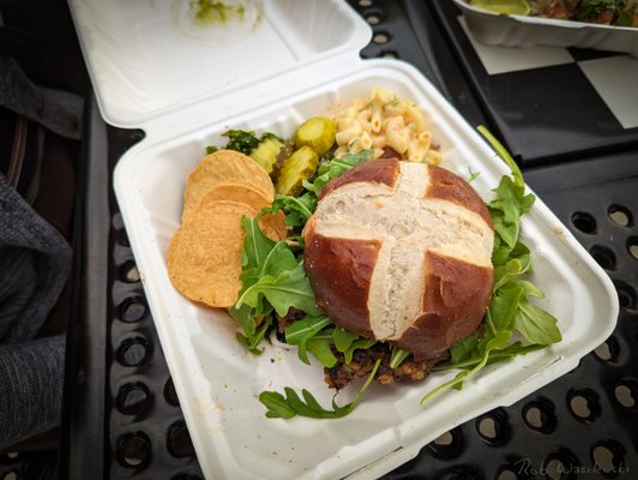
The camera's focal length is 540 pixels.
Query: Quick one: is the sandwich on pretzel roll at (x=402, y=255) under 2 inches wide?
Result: no
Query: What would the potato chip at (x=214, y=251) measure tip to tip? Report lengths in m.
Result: 0.065
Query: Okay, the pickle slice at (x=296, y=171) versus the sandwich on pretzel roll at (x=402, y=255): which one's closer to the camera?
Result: sandwich on pretzel roll
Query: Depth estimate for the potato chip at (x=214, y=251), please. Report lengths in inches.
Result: 12.8
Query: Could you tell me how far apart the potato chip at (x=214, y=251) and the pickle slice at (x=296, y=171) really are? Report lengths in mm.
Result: 76
